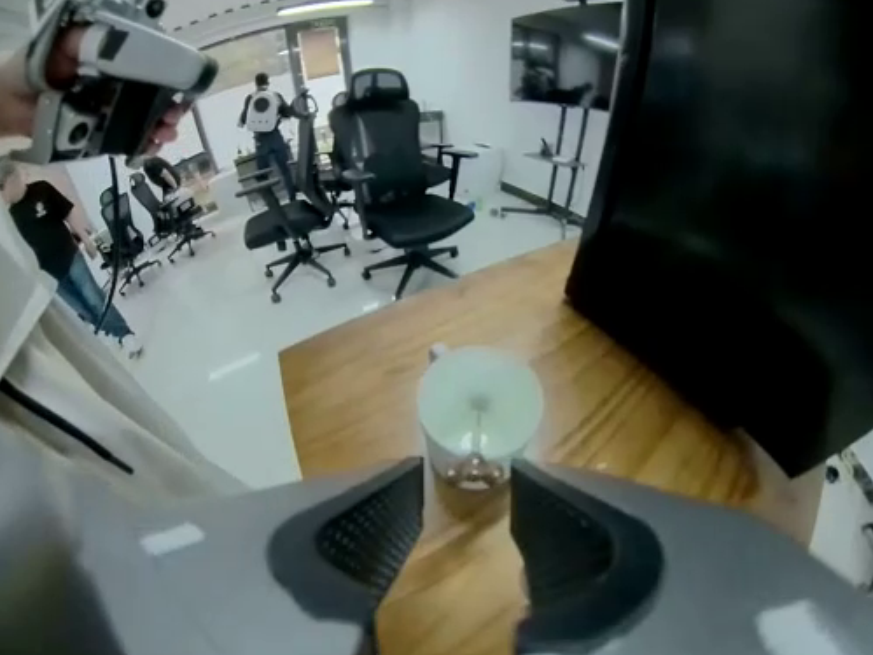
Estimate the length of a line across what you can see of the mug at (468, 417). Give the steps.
Actual size: about 7.6 cm
Opposite edges: (418, 415), (540, 420)
Apparent size = sqrt((540 - 418)^2 + (420 - 415)^2) = 122 px
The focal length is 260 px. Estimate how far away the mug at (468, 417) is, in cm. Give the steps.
Depth = focal length * actual size / apparent size = 260 * 7.6 / 122 = 16.2 cm
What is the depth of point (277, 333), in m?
1.345
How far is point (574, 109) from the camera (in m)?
1.578
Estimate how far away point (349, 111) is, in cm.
100.1
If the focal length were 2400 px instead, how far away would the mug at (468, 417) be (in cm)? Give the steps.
Depth = focal length * actual size / apparent size = 2400 * 7.6 / 122 = 149.5 cm
